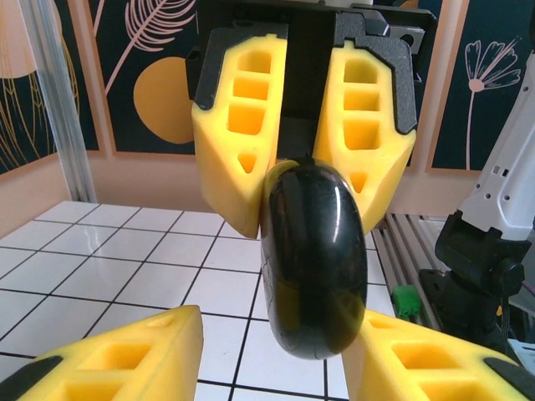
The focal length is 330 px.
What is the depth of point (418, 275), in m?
0.538
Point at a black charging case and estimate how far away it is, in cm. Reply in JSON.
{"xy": [313, 251], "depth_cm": 6.3}
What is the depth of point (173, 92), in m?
0.701
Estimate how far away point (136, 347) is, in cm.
6.9
